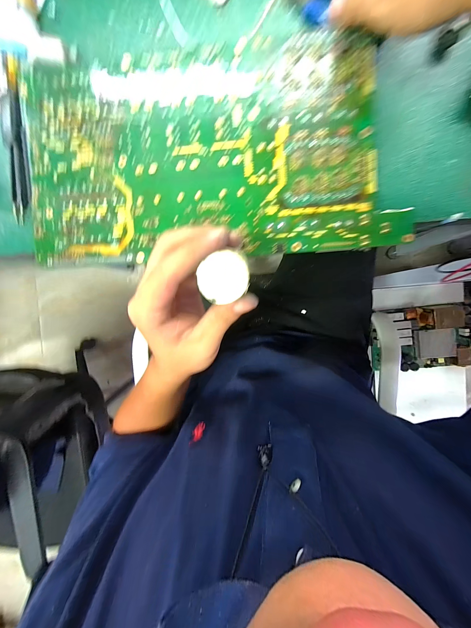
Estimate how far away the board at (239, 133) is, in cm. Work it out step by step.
Edges: (29, 168), (373, 135)
Actual span ≈ 33.5 cm
Span in the image = √((373 - 29)² + (168 - 135)²) = 346 px
Focal length ≈ 210 px
Depth = focal length · actual span / span in the image = 210 · 33.5 / 346 = 20.3 cm
